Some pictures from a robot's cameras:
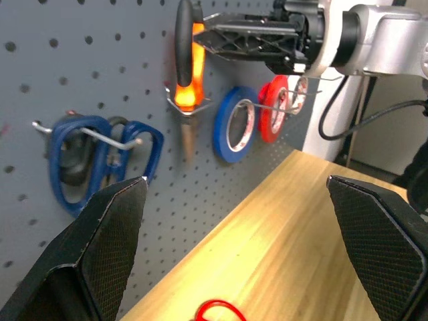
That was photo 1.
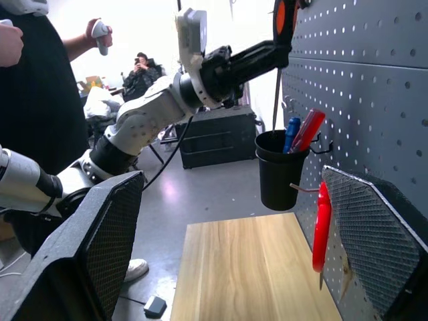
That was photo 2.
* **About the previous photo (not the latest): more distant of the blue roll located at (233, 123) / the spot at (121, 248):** the blue roll located at (233, 123)
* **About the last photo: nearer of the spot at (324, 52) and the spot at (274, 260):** the spot at (324, 52)
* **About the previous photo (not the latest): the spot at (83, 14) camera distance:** 19 centimetres
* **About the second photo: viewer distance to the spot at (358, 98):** 30 centimetres
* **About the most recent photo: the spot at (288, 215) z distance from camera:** 69 centimetres
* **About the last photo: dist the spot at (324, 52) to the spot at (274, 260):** 40 centimetres
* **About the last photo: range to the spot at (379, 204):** 7 centimetres
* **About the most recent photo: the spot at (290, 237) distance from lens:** 61 centimetres
